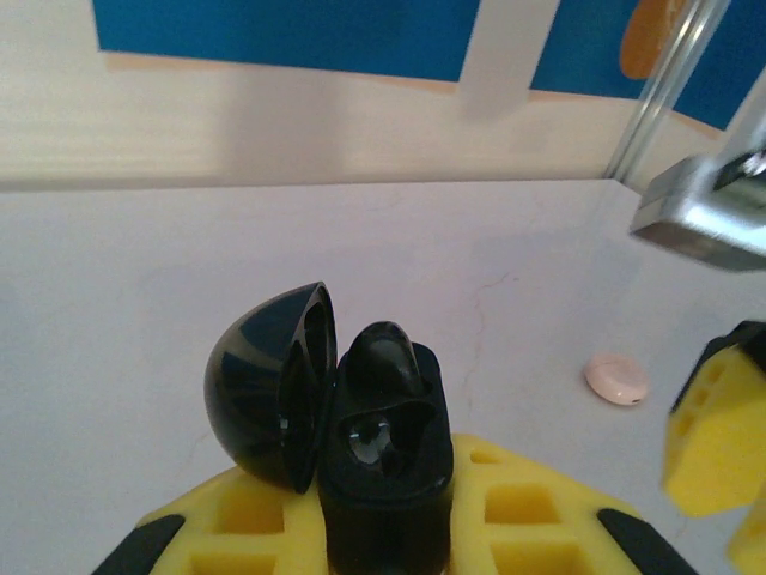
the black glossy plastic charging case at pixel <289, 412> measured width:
39 mm
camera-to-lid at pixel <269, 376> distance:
63 mm
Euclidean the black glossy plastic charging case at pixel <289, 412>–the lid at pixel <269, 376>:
6 mm
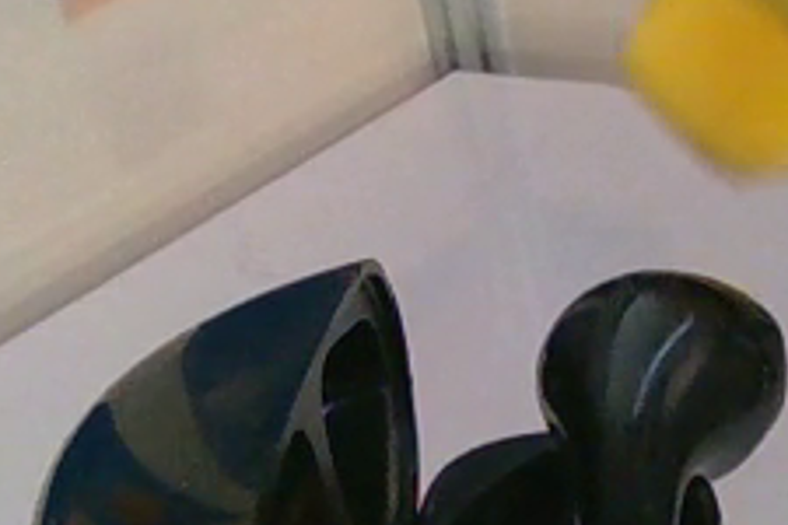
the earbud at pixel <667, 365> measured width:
14 mm
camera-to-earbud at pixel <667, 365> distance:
85 mm
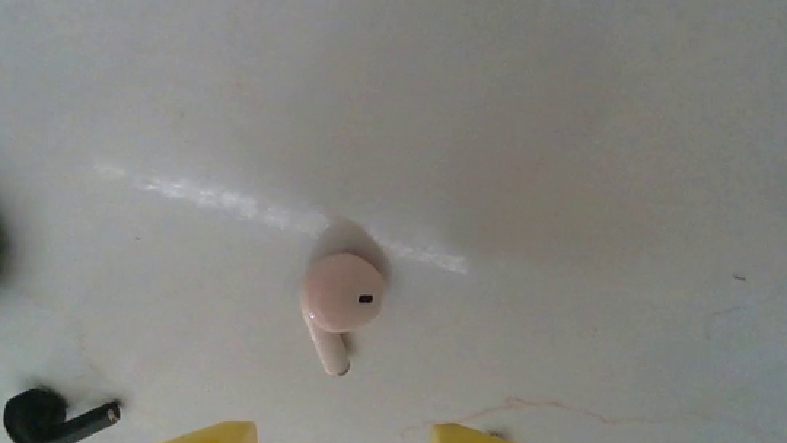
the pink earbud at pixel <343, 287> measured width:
14 mm
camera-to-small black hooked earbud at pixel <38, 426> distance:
157 mm
